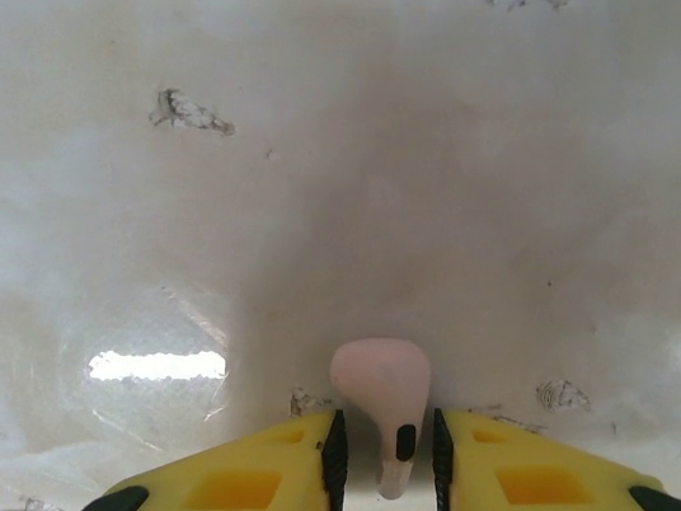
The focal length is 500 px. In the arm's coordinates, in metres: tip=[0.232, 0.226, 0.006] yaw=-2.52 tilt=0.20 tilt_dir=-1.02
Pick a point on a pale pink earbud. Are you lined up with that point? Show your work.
Pale pink earbud: at (380, 374)
Where the gripper would land: (389, 434)
Gap right in the picture ≈ -0.002 m
Gap up in the picture ≈ 0.015 m
Picture right, in the arm's axes = (cos(yaw), sin(yaw)) = (cos(-2.52), sin(-2.52)) = (-0.813, -0.582)
Picture up, in the arm's axes = (-sin(yaw), cos(yaw)) = (0.582, -0.813)
Move = gap right * picture right + gap up * picture up = -0.002 * (-0.813, -0.582) + 0.015 * (0.582, -0.813) = (0.010, -0.011) m
Goal = tip + move = (0.232, 0.226) + (0.010, -0.011) = (0.242, 0.215) m
Distance to move = sqrt(0.010^2 + (-0.011)^2) = 0.015 m
Lined up (within 0.02 m)? 0.015 < 0.02, so yes
